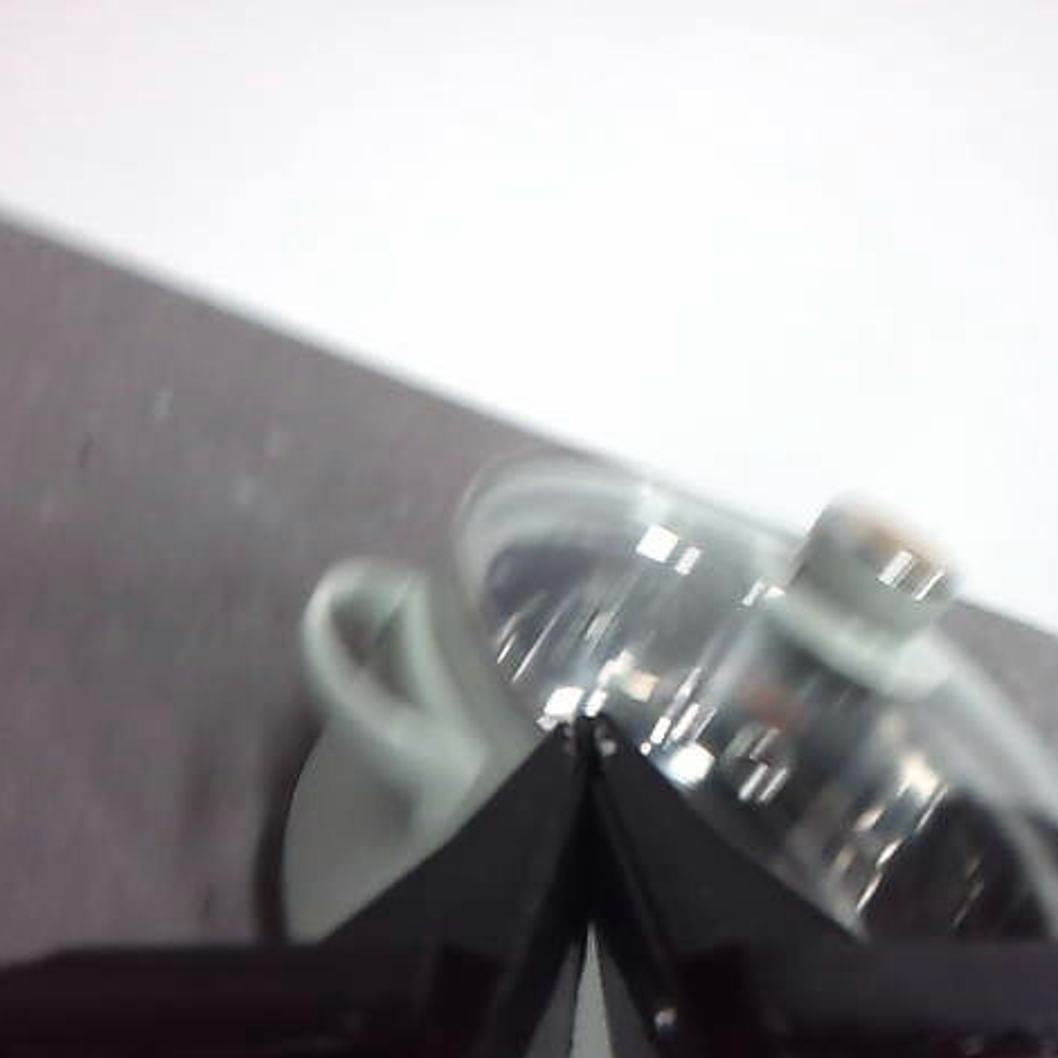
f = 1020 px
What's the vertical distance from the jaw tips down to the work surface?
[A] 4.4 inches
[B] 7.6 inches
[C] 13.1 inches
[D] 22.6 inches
B

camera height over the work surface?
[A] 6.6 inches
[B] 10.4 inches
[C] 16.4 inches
B

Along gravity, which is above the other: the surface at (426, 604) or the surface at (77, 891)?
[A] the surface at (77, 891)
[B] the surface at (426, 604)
B

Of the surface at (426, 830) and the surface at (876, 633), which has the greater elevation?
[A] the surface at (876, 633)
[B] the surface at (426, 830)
A

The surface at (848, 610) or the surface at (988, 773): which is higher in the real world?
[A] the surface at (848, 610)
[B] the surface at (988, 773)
A

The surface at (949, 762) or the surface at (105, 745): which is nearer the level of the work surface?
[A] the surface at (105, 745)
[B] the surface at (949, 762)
A

